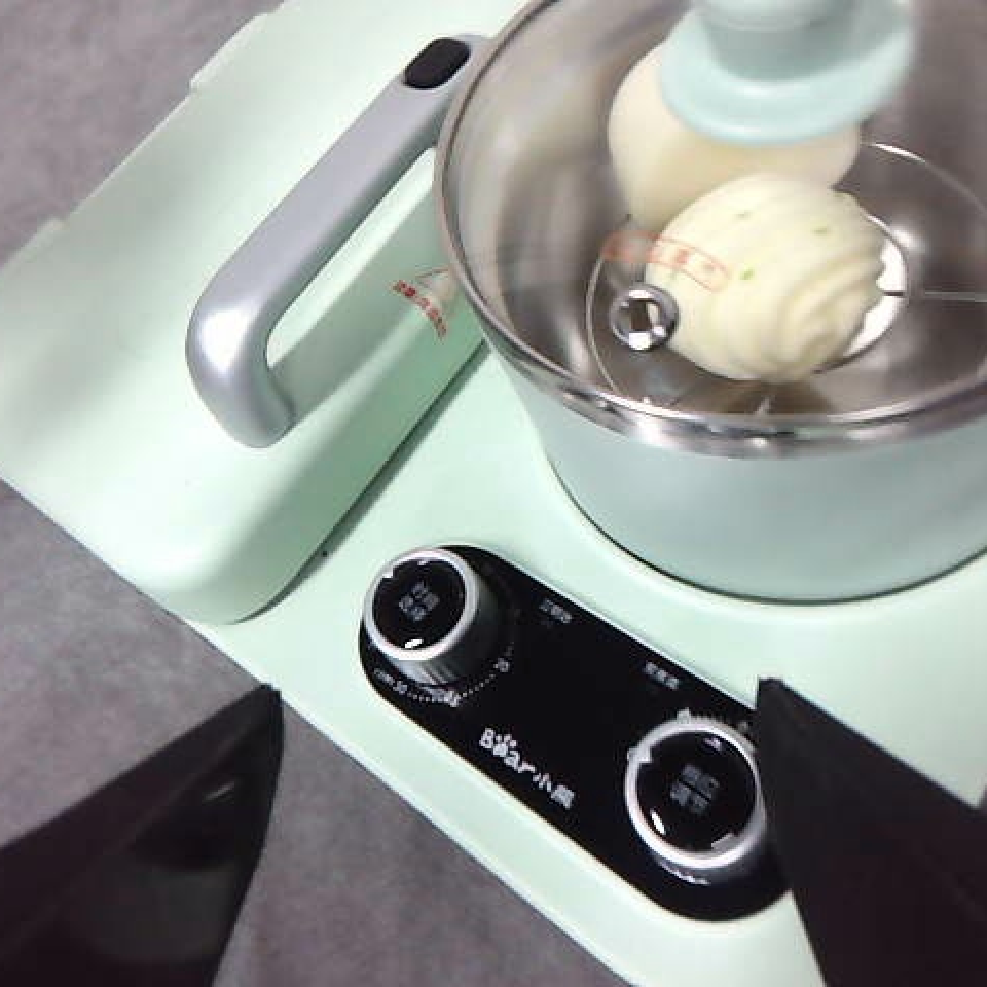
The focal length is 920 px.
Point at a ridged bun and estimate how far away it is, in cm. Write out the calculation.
Position in the image: (768, 270)
Opposite edges: (647, 264), (880, 291)
Apparent span = sqrt((880 - 647)^2 + (291 - 264)^2) = 235 px
Physical span: about 5.6 cm
Distance from the camera = focal length * physical span / apparent span = 920 * 5.6 / 235 = 21.9 cm
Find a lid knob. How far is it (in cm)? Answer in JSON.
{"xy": [776, 62], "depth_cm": 17.6}
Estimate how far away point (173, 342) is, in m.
0.30
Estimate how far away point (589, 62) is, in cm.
24.5
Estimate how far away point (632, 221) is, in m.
0.26
